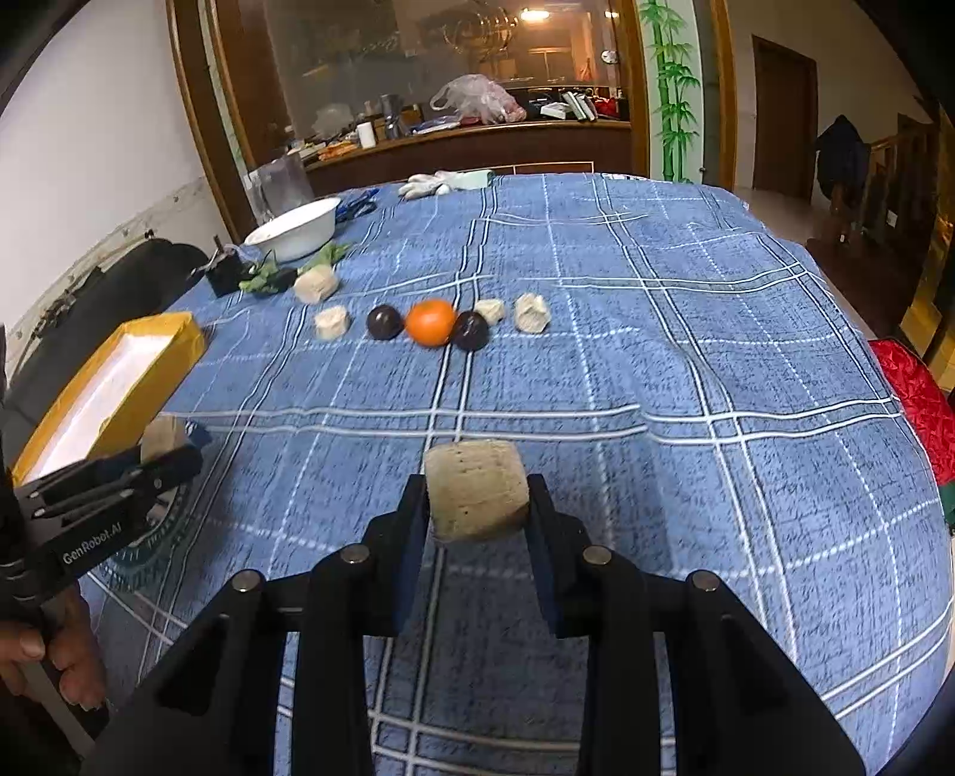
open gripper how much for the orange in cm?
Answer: 3.3 cm
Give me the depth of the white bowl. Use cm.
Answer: 40.9 cm
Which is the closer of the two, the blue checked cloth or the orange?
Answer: the blue checked cloth
